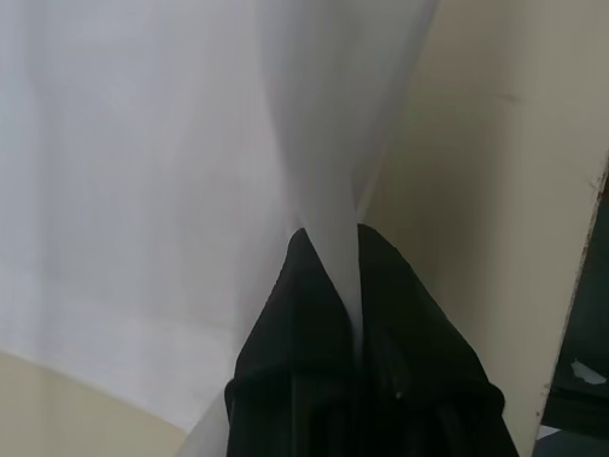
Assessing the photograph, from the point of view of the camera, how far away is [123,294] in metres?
0.15

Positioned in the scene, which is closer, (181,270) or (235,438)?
(235,438)

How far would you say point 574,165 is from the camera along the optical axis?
0.417ft

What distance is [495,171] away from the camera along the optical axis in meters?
0.13

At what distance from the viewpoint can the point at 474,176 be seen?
129mm

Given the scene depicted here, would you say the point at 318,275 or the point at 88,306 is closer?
the point at 318,275

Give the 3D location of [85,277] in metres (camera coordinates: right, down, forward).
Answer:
(-0.069, 0.016, 0.149)

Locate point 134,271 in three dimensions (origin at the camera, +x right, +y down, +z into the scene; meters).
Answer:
(-0.052, 0.013, 0.145)

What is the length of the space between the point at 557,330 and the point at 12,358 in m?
0.17

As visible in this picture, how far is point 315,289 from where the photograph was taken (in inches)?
2.61

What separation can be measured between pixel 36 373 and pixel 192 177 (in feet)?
0.29

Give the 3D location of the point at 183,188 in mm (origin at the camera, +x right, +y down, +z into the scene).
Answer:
(-35, -11, 136)

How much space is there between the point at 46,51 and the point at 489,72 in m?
0.13

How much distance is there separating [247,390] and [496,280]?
0.302ft

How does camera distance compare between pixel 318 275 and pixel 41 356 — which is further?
pixel 41 356

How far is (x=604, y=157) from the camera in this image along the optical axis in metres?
0.13

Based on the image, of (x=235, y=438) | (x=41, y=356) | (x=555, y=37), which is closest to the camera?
(x=235, y=438)

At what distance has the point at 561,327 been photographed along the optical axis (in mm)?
130

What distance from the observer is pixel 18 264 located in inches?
6.03

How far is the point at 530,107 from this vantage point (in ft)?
0.41

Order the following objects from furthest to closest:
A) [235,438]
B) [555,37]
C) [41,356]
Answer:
[41,356]
[555,37]
[235,438]

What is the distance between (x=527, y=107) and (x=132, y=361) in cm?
13.7

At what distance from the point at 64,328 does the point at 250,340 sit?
0.12m
